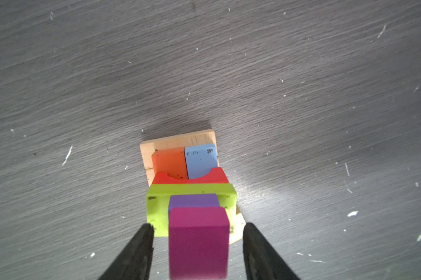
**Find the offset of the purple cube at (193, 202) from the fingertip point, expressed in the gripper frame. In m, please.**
0.000 left, 0.014 up, 0.010 forward

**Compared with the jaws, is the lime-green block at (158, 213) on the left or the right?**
left

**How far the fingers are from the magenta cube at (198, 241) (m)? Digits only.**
0.015

